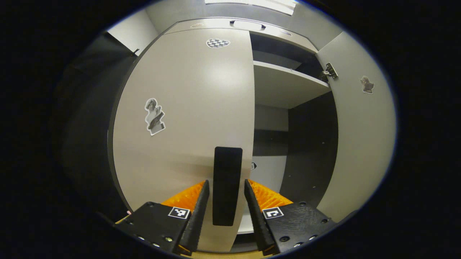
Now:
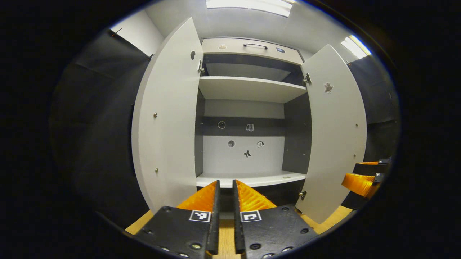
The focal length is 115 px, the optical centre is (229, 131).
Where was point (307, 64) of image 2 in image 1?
[325, 52]
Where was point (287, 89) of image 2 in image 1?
[303, 84]
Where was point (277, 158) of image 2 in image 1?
[274, 184]
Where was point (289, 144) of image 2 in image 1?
[292, 167]
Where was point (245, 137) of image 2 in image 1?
hidden
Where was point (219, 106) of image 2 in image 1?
hidden
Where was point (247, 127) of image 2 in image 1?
hidden
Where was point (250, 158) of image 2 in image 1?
hidden
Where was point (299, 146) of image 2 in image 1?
[307, 174]
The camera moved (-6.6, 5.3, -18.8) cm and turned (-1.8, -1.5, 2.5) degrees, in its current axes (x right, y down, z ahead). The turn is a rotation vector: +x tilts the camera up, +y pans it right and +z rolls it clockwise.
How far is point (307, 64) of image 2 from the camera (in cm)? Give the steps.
Same point in image 1: (325, 52)
Lens distortion: too large to triangulate
Depth ~ 32.2 cm
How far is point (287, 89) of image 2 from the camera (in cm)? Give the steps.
Same point in image 1: (303, 84)
Lens distortion: too large to triangulate
Depth ~ 40.0 cm
